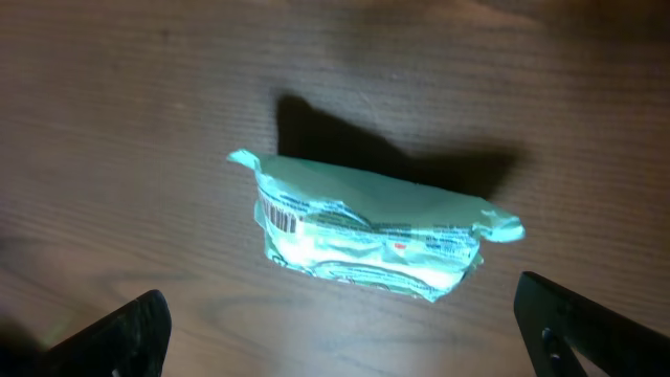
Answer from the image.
> How far should you strafe to line up with the green packet? Report lengths in mm.
right 16
> Given the gripper's current pointing direction, how far ahead of the fingertips is the green packet? Report lengths in mm. Digits only.
52
